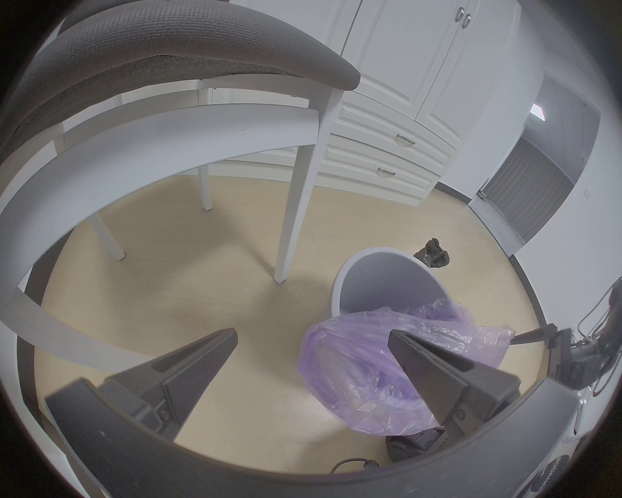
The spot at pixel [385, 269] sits 27.7 centimetres from the camera.
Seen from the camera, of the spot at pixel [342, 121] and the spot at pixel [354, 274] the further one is the spot at pixel [342, 121].
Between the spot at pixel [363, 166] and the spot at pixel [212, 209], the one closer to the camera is the spot at pixel [212, 209].
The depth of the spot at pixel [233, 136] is 9.7 centimetres.
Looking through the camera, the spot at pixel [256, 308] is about 37.9 centimetres away.
